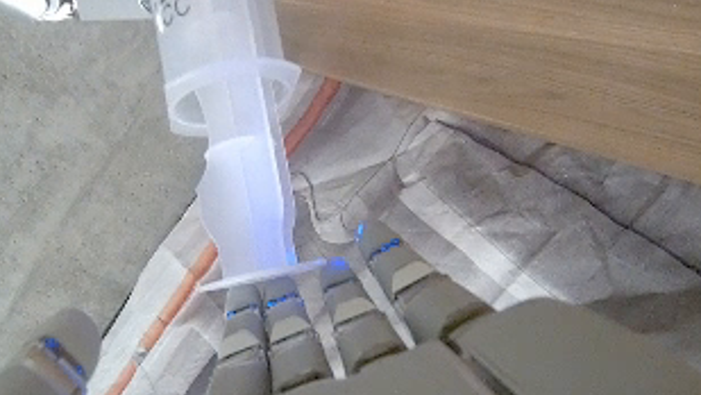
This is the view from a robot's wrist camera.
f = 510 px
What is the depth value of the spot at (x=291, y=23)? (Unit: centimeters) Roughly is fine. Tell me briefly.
Looking through the camera, the spot at (x=291, y=23) is about 78 centimeters away.
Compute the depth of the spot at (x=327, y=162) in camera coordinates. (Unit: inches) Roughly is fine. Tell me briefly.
In camera coordinates, the spot at (x=327, y=162) has a depth of 31 inches.
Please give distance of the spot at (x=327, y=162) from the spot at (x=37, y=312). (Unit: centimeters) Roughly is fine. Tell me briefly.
The spot at (x=37, y=312) lies at a distance from the spot at (x=327, y=162) of about 56 centimeters.
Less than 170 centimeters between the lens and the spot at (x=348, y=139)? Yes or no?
yes
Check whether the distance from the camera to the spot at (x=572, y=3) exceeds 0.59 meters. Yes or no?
no
